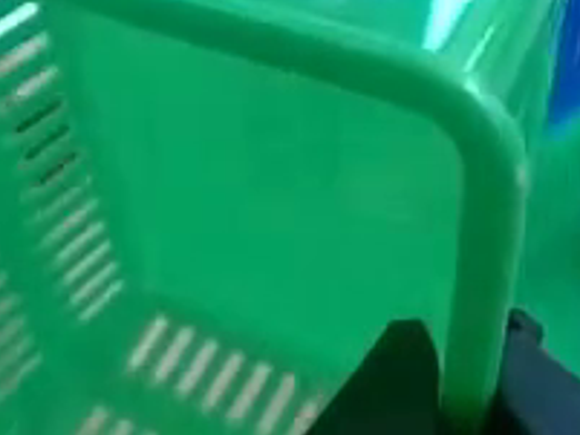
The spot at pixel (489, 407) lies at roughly 8.5 centimeters from the camera.
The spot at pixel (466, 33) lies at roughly 7.6 centimeters from the camera.
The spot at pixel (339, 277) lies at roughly 18.3 centimeters from the camera.
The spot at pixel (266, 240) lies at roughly 18.7 centimeters from the camera.
